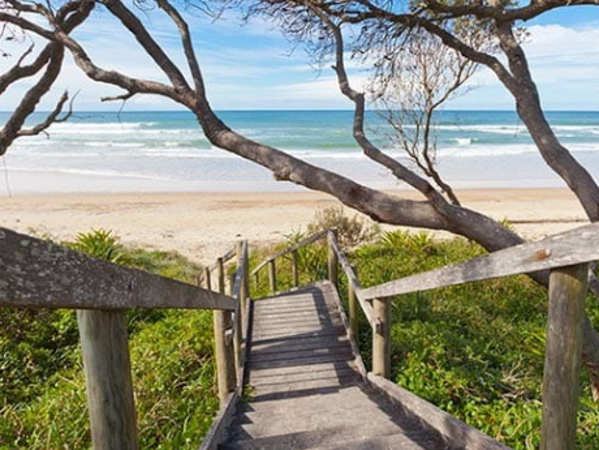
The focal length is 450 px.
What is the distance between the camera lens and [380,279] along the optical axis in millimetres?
7978

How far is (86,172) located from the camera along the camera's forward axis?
1045 inches

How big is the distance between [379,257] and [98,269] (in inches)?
343

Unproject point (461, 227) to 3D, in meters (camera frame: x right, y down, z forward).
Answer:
(1.27, 0.02, 3.42)

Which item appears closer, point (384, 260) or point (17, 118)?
point (17, 118)

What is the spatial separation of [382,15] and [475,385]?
3.60 metres

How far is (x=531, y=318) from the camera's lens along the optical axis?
6483 millimetres

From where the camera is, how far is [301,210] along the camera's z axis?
662 inches

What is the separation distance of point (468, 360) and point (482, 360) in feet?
0.59

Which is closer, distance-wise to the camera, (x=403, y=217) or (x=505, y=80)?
(x=403, y=217)

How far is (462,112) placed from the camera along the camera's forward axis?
232ft

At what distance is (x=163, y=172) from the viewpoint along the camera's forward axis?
26577mm

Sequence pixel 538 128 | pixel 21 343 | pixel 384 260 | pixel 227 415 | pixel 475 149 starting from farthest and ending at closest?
pixel 475 149
pixel 384 260
pixel 21 343
pixel 538 128
pixel 227 415

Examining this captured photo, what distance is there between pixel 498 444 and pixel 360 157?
2817cm

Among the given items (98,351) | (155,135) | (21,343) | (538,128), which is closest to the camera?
(98,351)

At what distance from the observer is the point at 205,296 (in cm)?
251

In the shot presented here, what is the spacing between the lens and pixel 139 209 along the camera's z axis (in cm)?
1760

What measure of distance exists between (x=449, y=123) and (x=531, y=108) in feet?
136

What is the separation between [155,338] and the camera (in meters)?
6.06

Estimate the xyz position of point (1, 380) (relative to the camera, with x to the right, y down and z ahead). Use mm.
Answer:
(-3207, 1692, 5377)

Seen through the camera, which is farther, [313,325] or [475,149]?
[475,149]

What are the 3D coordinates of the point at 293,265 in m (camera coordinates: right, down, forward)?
(-0.08, 0.79, 8.98)

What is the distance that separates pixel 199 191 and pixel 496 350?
17.9 m
